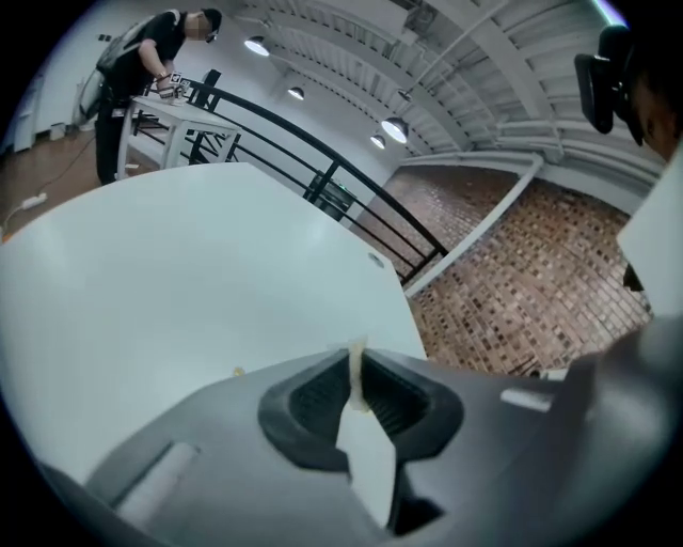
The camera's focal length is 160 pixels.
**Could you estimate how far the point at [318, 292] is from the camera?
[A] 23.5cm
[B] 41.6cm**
A

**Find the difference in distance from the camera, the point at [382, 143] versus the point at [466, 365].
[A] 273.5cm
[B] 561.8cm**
A

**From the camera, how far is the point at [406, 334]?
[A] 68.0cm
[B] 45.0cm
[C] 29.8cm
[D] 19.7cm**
C

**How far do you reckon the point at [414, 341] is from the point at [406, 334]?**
2.6cm

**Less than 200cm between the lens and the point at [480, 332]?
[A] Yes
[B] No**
A

